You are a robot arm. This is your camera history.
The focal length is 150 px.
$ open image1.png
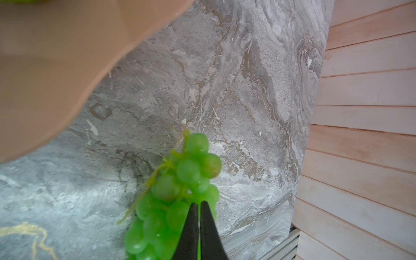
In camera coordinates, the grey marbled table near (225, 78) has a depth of 7.1 inches.
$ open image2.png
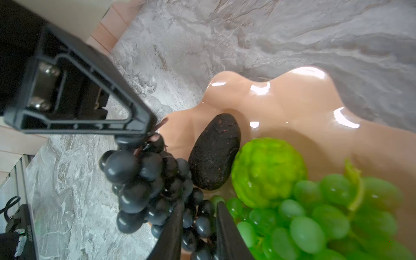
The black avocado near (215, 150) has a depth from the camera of 6.3 inches.
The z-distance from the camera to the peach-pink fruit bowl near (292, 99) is 6.3 inches.
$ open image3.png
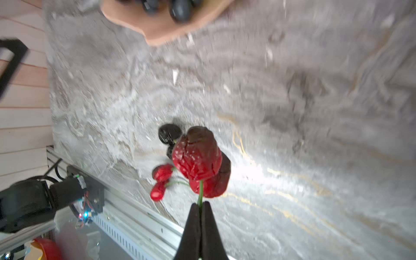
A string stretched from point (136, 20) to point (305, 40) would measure 7.1 inches.
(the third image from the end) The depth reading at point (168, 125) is 5.8 inches.
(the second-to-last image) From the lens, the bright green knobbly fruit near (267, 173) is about 4.8 inches away.
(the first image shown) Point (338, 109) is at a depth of 14.3 inches.
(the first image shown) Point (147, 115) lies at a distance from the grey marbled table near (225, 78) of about 4.0 inches.
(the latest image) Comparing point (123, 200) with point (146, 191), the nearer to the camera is point (146, 191).
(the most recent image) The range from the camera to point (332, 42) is 4.9 inches.
